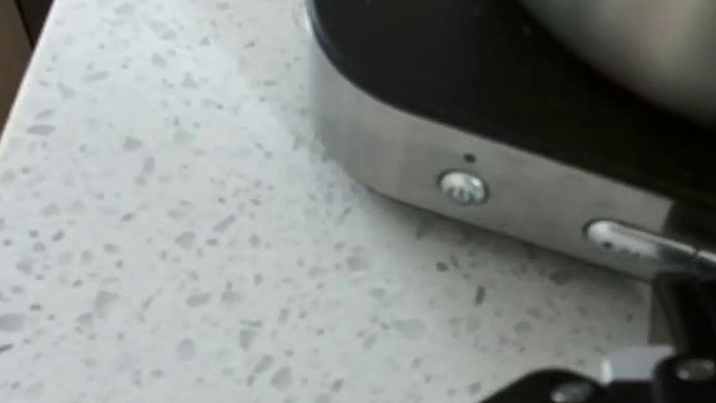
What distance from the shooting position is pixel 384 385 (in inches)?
6.54

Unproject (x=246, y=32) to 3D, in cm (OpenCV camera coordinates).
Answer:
(-2.5, -4.0, 21.9)

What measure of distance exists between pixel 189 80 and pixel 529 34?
0.260 ft

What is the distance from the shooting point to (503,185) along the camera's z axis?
6.47 inches

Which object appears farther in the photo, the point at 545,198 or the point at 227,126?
the point at 227,126

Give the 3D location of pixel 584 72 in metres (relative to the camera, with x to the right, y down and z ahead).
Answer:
(0.043, -0.025, 0.166)

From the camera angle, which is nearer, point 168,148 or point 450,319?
point 450,319

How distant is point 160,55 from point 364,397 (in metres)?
0.095

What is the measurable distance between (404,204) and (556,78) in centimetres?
4.5

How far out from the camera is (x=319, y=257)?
0.598ft

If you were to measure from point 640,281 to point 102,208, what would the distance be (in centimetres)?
11.0

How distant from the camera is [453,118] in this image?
0.521 feet

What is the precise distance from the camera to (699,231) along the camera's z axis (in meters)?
0.155

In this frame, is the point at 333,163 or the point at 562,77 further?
the point at 333,163

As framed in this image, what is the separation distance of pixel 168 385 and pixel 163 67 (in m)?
0.078

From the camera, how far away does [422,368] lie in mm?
168

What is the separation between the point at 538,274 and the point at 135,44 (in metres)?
0.105

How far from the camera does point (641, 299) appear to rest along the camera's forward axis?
0.179 m

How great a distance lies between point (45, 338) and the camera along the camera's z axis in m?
0.171

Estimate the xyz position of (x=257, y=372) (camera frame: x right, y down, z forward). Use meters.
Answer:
(-0.018, 0.031, 0.167)

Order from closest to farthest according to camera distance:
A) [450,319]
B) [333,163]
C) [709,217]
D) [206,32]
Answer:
[709,217], [450,319], [333,163], [206,32]

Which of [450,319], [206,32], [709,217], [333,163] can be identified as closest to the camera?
[709,217]

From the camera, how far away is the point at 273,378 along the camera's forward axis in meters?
0.166
